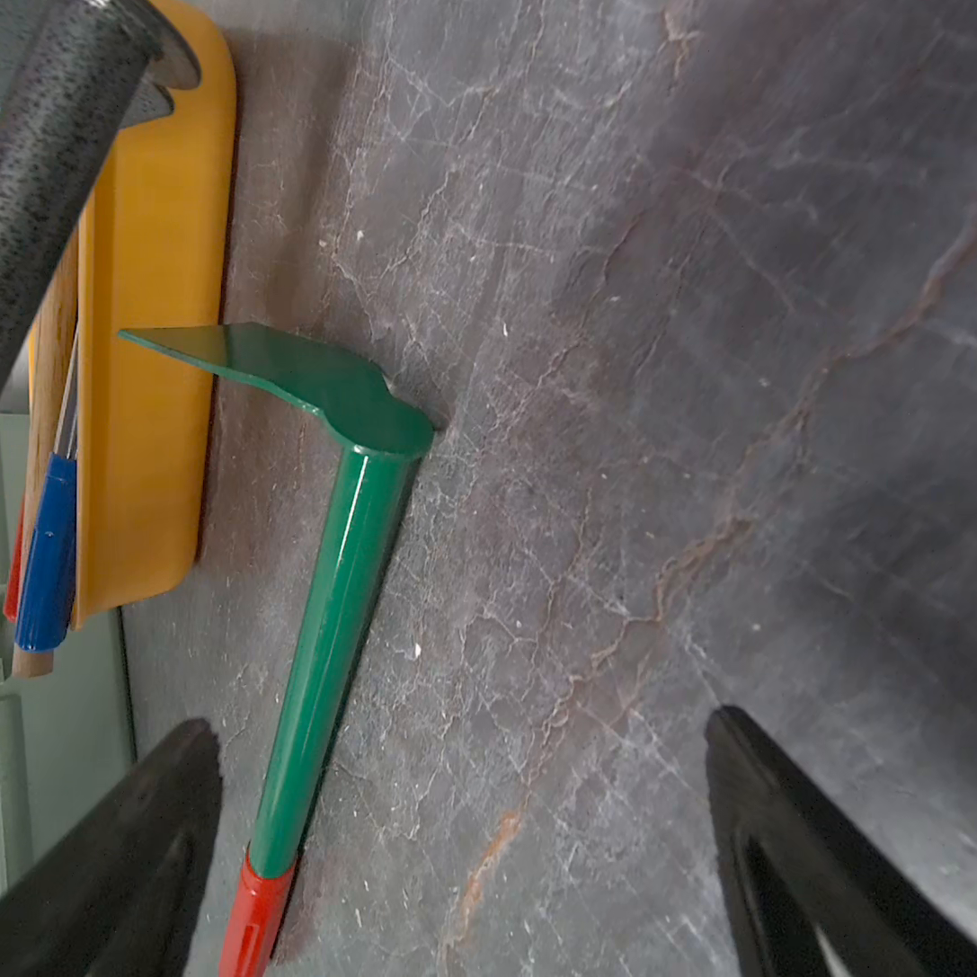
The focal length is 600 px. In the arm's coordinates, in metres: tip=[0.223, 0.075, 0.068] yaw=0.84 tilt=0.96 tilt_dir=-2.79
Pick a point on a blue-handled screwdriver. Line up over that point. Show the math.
Blue-handled screwdriver: at (45, 551)
Spot straight below the gripper: (679, 654)
Gap right in the picture ≈ -0.341 m
Gap up in the picture ≈ -0.037 m, ignoring height (the point only appears above the landing spot because of the viewpoint)
Picture right, in the arm's axes = (cos(yaw), sin(yaw)) = (cos(0.84), sin(0.84)) = (0.667, 0.745)
Picture up, in the arm's axes = (-sin(yaw), cos(yaw)) = (-0.745, 0.667)
Move = gap right × picture right + gap up × picture up = -0.341 × (0.667, 0.745) + (-0.037) × (-0.745, 0.667) = (-0.200, -0.279) m
New position = tip + move = (0.223, 0.075) + (-0.200, -0.279) = (0.023, -0.204) m
Length of the move = √((-0.200)² + (-0.279)²) = 0.343 m
Lined up to begin with (within 0.02 m)? 0.343 ≥ 0.02, so no
